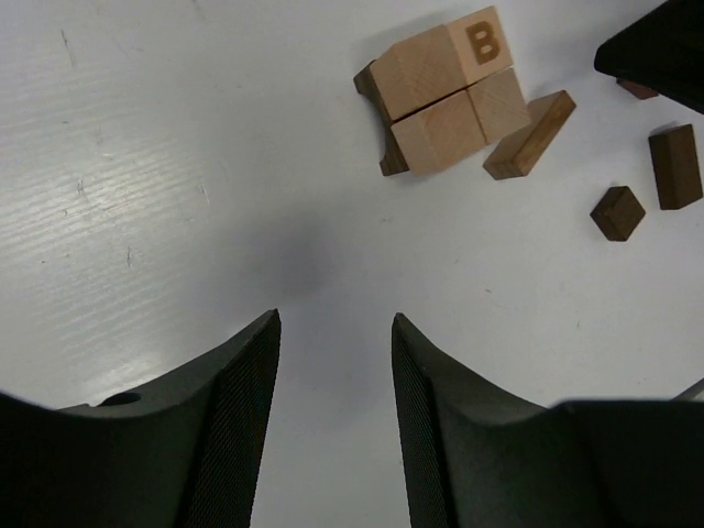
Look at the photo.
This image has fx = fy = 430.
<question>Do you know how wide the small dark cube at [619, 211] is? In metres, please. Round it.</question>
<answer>approx. 0.03 m</answer>
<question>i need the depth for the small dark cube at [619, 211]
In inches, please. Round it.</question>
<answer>approx. 12 in</answer>
